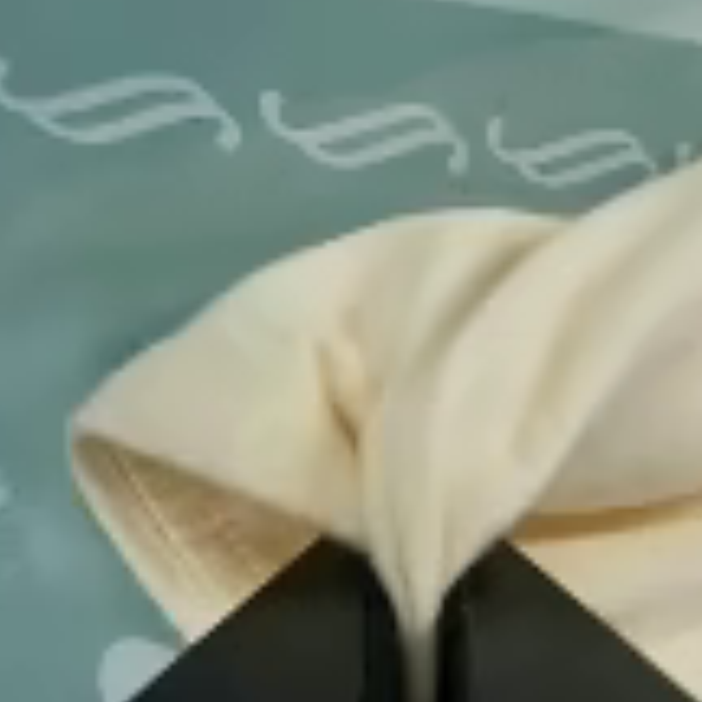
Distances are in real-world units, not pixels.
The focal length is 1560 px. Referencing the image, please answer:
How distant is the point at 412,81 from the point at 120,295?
0.048 m

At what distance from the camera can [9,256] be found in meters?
0.187

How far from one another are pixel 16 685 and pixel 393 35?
96 mm

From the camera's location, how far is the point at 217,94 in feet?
0.638

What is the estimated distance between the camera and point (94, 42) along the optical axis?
0.186 meters

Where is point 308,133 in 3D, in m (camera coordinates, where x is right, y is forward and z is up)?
(-0.005, 0.202, 0.028)

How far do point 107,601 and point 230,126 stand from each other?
0.206 feet

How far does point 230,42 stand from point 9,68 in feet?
0.091

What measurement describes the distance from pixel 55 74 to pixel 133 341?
3.4 centimetres

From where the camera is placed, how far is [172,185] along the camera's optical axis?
0.194 meters

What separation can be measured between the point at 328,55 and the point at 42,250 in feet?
0.145

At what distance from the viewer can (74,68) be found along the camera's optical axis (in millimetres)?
185

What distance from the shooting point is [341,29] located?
20.1cm

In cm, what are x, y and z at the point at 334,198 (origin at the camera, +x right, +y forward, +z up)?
(-0.2, 20.5, 2.0)

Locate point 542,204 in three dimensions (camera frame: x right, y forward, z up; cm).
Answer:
(2.7, 22.1, 2.1)

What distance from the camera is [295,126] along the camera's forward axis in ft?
0.658

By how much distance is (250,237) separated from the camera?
201mm

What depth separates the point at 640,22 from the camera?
22.3 centimetres
